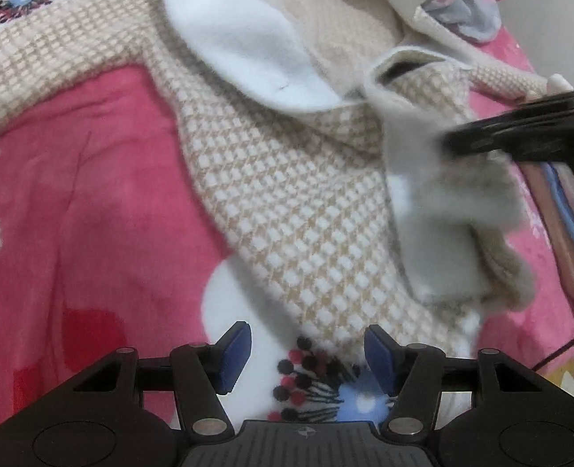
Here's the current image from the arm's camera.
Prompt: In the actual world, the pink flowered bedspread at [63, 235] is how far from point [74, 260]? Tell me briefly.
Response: It comes to 0.7 inches.

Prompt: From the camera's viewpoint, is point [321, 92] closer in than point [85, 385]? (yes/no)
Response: No

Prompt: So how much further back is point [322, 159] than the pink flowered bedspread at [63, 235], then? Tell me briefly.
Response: Depth difference is 2.9 inches.

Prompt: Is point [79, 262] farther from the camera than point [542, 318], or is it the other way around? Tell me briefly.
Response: Point [542, 318], it's more distant.

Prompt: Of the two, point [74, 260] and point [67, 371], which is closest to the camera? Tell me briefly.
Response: That's point [67, 371].

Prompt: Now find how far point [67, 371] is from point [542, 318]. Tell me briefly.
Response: About 16.8 inches apart.

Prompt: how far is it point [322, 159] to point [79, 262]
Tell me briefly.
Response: 7.3 inches or so.

